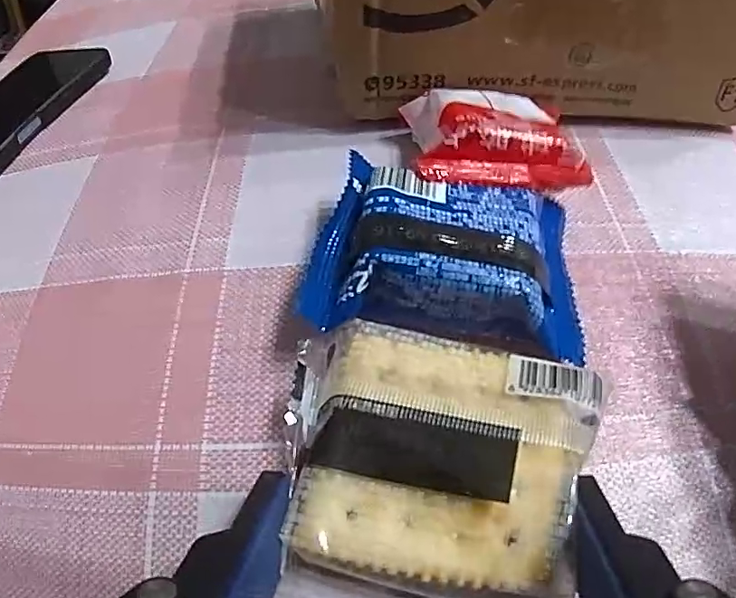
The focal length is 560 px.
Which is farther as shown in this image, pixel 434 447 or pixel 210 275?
pixel 210 275

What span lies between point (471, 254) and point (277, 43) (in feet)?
0.675

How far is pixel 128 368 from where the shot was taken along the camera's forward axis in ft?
0.506

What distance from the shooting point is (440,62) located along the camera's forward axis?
0.640ft

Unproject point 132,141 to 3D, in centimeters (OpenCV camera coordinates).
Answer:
(-10.7, -7.1, 22.8)

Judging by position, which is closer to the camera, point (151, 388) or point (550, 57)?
point (151, 388)

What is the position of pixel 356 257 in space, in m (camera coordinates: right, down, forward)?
(-0.003, -0.011, 0.143)

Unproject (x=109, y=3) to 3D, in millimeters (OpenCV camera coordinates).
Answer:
(-213, -239, 368)

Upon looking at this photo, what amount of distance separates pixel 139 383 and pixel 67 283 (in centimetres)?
5.6

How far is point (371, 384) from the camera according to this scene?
12.6 centimetres

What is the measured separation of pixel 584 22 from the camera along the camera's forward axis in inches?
7.13

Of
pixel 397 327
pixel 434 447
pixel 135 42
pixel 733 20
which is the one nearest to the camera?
pixel 434 447

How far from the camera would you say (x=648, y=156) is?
211 mm

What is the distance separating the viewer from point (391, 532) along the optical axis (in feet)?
0.352

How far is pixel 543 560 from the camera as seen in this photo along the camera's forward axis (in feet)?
0.333

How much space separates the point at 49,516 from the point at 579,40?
23.8 cm

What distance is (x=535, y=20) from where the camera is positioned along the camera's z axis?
18.1cm

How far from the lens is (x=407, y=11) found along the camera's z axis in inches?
6.99

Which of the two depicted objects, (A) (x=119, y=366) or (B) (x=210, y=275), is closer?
(A) (x=119, y=366)

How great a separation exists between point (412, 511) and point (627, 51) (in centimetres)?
19.1

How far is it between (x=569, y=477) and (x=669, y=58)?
181mm

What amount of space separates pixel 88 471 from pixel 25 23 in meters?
2.035

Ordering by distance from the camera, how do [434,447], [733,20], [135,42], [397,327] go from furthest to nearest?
[135,42]
[733,20]
[397,327]
[434,447]
